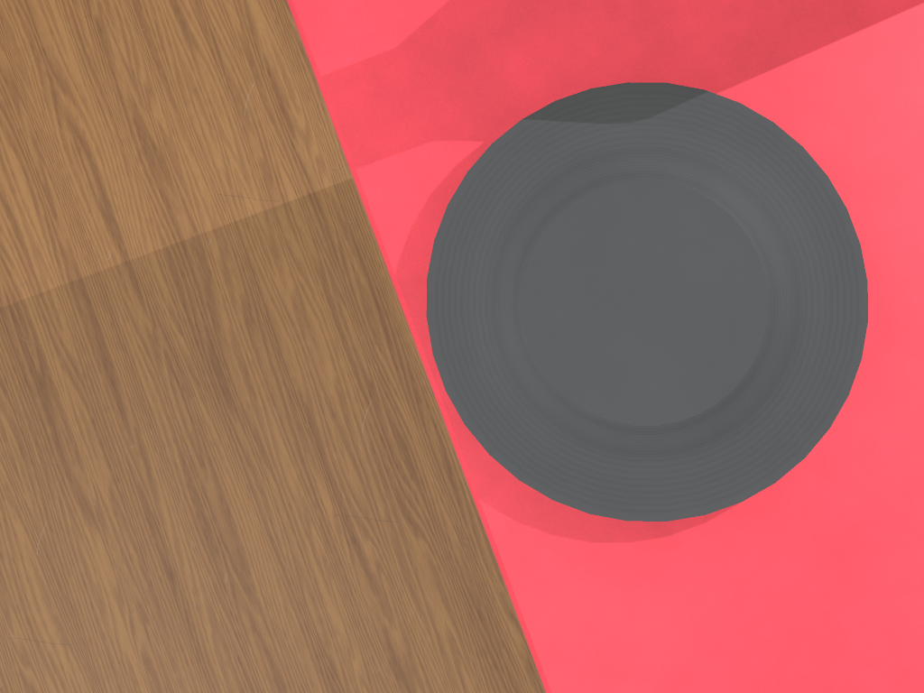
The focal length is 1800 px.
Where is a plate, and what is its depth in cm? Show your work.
Pixel: (647, 301)
Edges: (427, 301), (867, 301)
Size in the image = 867 - 427 = 440 px
Physical size ≈ 18.1 cm
Distance = focal length * physical size / size in the image = 1800 * 18.1 / 440 = 74.0 cm
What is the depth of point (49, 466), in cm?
157.0
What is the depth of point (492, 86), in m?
0.76
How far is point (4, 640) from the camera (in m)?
1.56
